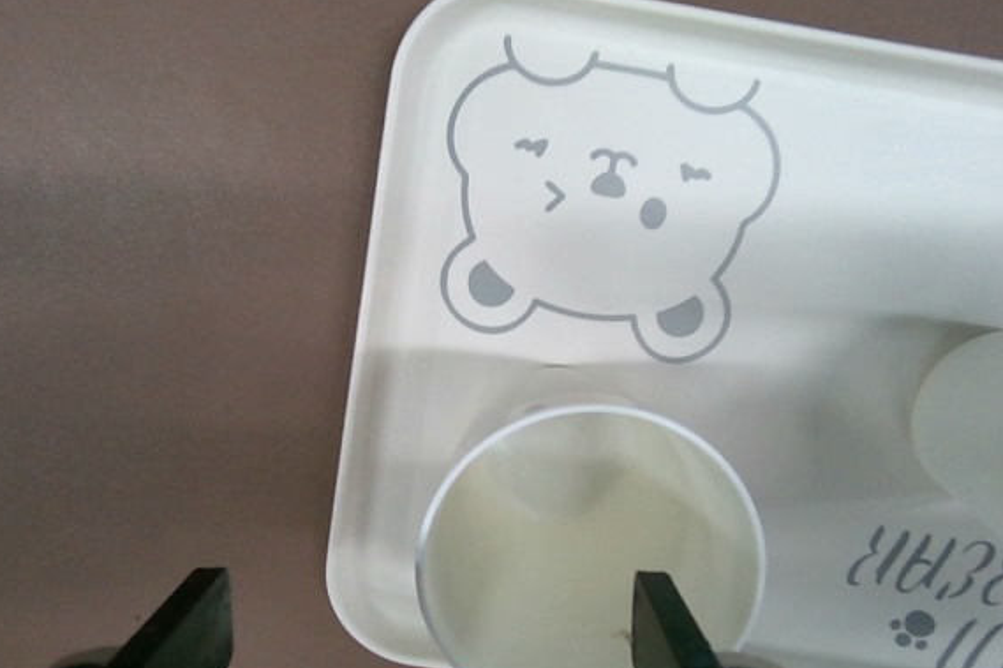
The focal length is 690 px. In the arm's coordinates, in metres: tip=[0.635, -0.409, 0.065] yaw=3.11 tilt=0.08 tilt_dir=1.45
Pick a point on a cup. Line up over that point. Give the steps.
Cup: at (577, 490)
Spot straight below the gripper: (431, 607)
Offset right in the picture ≈ 0.045 m
Offset up in the picture ≈ 0.001 m
Picture right, in the arm's axes = (cos(yaw), sin(yaw)) = (cos(3.11), sin(3.11)) = (-1.000, 0.032)
Picture up, in the arm's axes = (-sin(yaw), cos(yaw)) = (-0.032, -1.000)
Move = offset right × picture right + offset up × picture up = 0.045 × (-1.000, 0.032) + 0.001 × (-0.032, -1.000) = (-0.045, 0.000) m
New position = tip + move = (0.635, -0.409) + (-0.045, 0.000) = (0.590, -0.409) m
Distance to move = √((-0.045)² + 0.000²) = 0.045 m
Lined up already (within 0.02 m)? 0.045 ≥ 0.02, so no
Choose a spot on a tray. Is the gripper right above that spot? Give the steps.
Tray: at (748, 219)
Spot straight below the gripper: (431, 607)
Offset right in the picture ≈ 0.099 m
Offset up in the picture ≈ 0.091 m
Picture right, in the arm's axes = (cos(yaw), sin(yaw)) = (cos(3.11), sin(3.11)) = (-1.000, 0.032)
Picture up, in the arm's axes = (-sin(yaw), cos(yaw)) = (-0.032, -1.000)
Move = offset right × picture right + offset up × picture up = 0.099 × (-1.000, 0.032) + 0.091 × (-0.032, -1.000) = (-0.102, -0.088) m
New position = tip + move = (0.635, -0.409) + (-0.102, -0.088) = (0.533, -0.497) m
Distance to move = √((-0.102)² + (-0.088)²) = 0.135 m
Lined up (within 0.02 m)? 0.135 ≥ 0.02, so no
